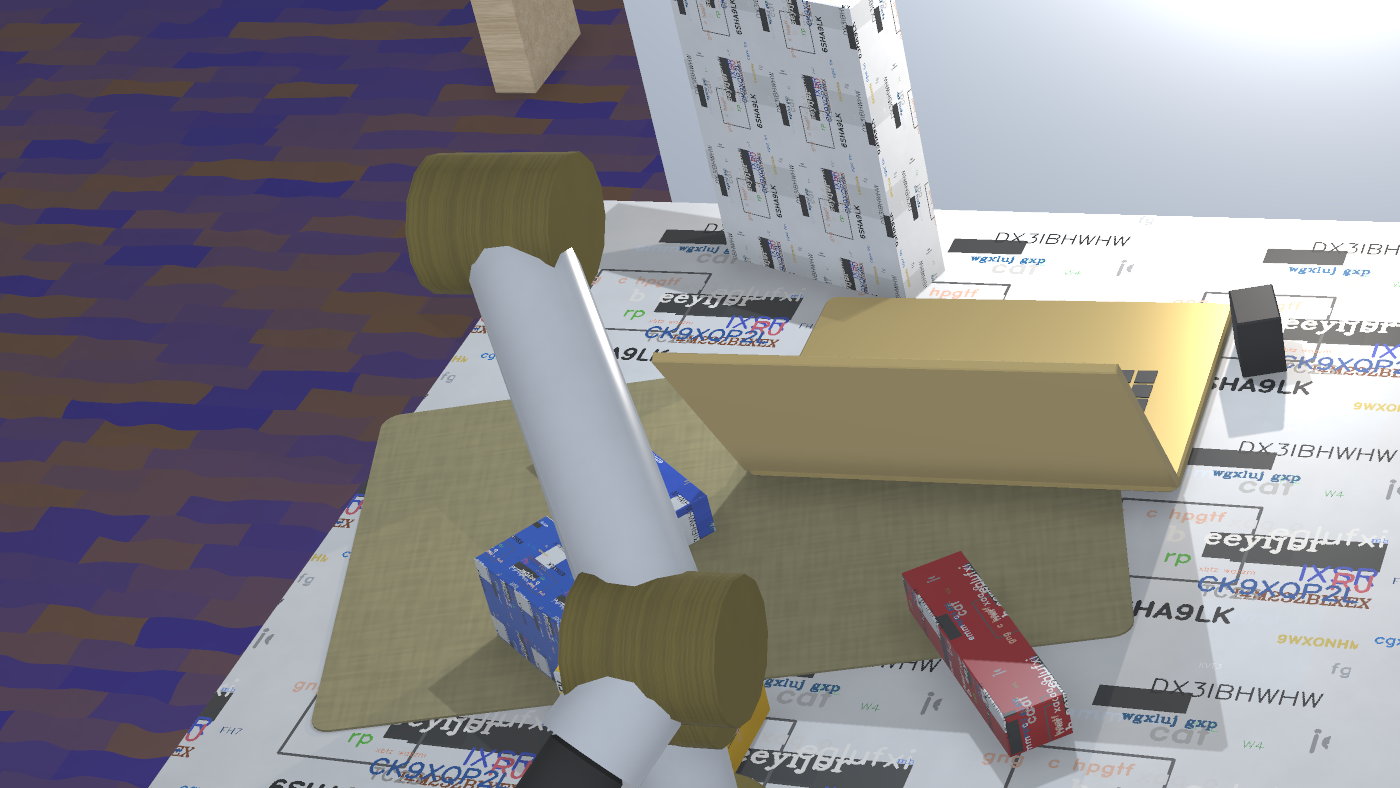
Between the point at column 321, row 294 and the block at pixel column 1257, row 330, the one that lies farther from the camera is the point at column 321, row 294.
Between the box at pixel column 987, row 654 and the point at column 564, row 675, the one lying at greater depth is the box at pixel column 987, row 654.
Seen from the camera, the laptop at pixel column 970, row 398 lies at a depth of 7.1 ft.
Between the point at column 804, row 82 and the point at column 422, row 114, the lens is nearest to the point at column 804, row 82.
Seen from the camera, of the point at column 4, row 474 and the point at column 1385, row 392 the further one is the point at column 4, row 474.
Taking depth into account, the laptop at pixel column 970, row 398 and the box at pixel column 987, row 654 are 0.6 ft apart.
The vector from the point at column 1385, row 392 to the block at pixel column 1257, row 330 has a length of 0.4 ft.
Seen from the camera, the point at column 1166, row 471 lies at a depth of 7.3 ft.
